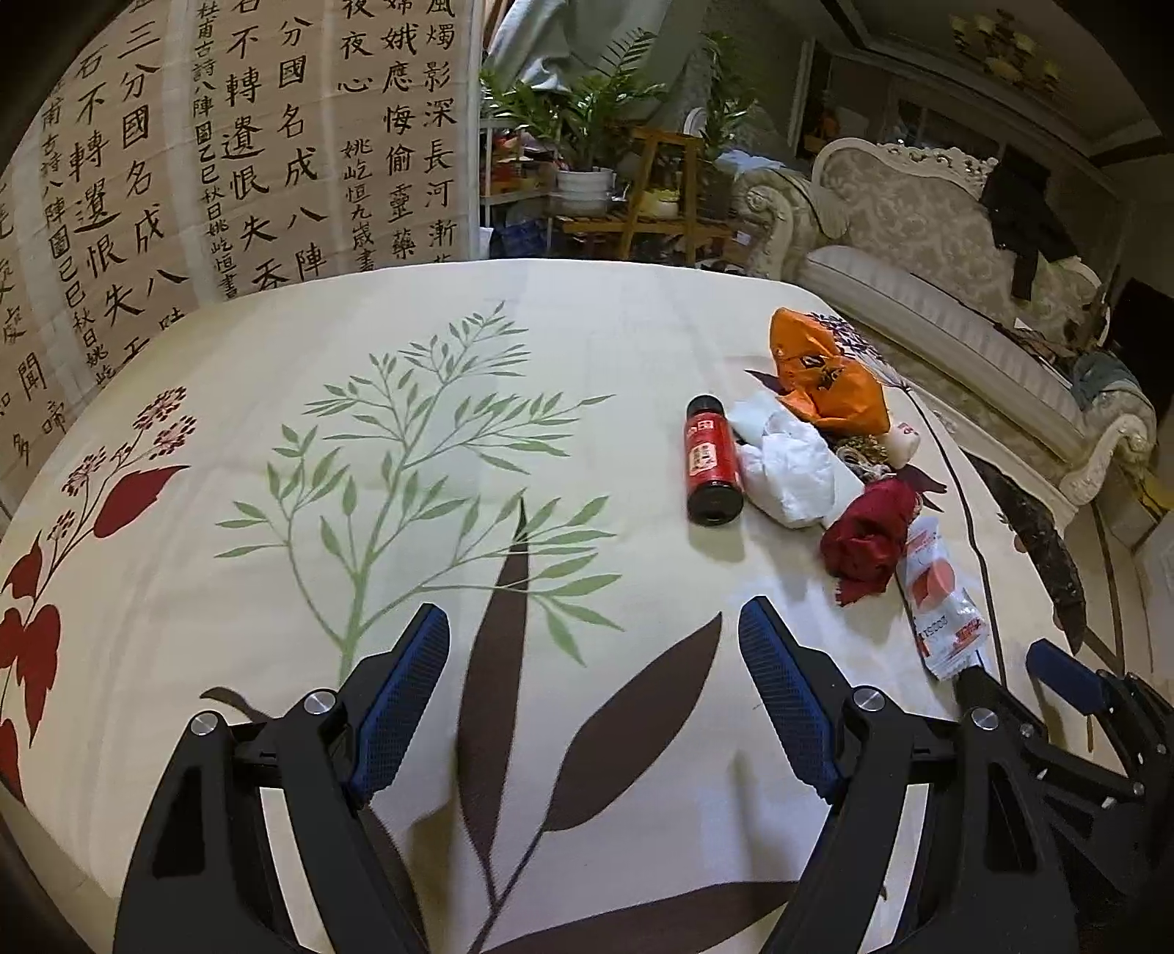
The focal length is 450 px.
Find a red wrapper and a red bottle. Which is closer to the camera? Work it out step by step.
Red wrapper: at (870, 536), depth ≈ 15.4 cm
Red bottle: at (710, 461), depth ≈ 18.0 cm
Depths: 15.4 < 18.0
Answer: red wrapper
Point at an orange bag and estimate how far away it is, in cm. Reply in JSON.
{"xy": [826, 382], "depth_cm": 21.5}
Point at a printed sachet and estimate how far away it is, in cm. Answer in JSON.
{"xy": [943, 610], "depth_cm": 13.8}
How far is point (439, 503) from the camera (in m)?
0.181
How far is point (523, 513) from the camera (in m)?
0.181
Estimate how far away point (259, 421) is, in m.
0.210
